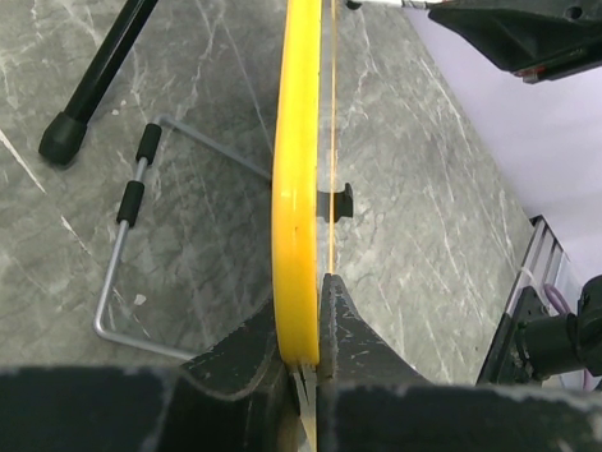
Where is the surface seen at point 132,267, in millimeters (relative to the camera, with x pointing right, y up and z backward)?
(-96, -24, -291)

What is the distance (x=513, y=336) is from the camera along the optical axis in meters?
0.545

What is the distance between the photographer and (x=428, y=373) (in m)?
0.434

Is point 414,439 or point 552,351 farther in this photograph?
point 552,351

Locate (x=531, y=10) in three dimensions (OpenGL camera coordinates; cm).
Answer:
(13.0, 12.2, -27.3)

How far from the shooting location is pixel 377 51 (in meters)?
0.604

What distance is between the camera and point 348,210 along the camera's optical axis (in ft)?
1.389

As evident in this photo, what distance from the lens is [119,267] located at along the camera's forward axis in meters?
0.286

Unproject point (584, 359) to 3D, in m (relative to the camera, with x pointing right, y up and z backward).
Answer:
(0.288, -0.136, -0.487)

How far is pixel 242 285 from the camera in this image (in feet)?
1.108

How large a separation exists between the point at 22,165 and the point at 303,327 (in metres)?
0.246

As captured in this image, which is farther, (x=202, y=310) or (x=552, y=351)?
(x=552, y=351)

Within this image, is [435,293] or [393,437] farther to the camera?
[435,293]

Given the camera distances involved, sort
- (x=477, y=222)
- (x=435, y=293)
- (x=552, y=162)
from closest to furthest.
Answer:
1. (x=435, y=293)
2. (x=477, y=222)
3. (x=552, y=162)

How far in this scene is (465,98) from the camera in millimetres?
744

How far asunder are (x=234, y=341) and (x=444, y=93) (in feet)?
2.211

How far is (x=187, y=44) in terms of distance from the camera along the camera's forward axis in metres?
0.388

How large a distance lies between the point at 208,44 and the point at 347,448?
413 mm

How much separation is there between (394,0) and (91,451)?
29.7cm

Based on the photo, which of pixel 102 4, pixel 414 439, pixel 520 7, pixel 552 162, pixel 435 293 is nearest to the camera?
pixel 414 439

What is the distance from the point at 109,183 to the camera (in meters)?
0.301

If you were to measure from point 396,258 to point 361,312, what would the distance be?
8.4 cm

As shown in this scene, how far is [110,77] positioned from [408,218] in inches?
12.62
